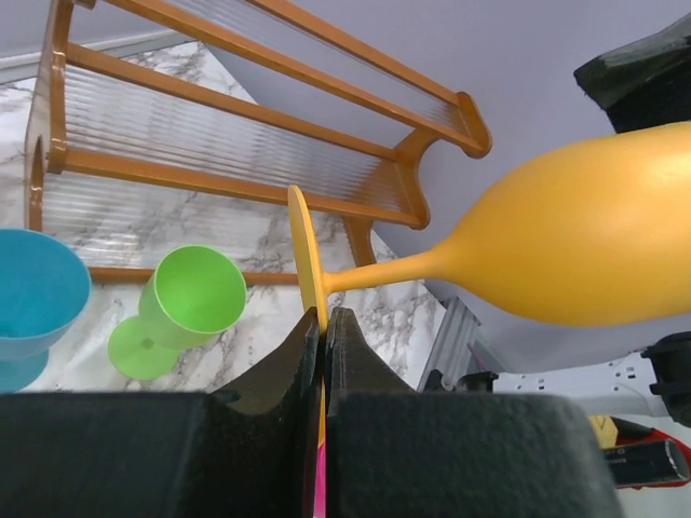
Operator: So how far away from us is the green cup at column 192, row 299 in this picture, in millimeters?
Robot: 430mm
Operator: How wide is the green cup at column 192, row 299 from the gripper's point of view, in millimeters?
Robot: 66mm
